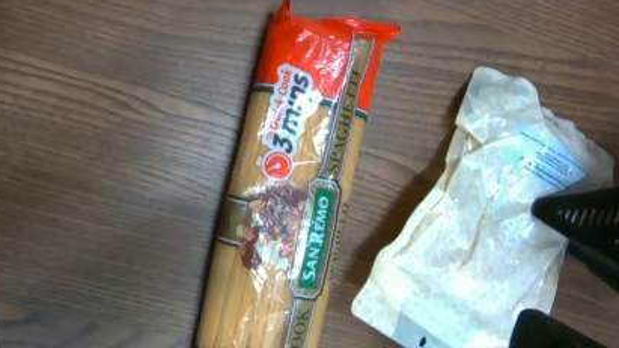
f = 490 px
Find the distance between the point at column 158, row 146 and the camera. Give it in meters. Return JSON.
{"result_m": 0.328}

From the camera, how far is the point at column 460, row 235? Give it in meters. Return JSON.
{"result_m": 0.366}

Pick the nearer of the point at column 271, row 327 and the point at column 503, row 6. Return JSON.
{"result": "point at column 271, row 327"}

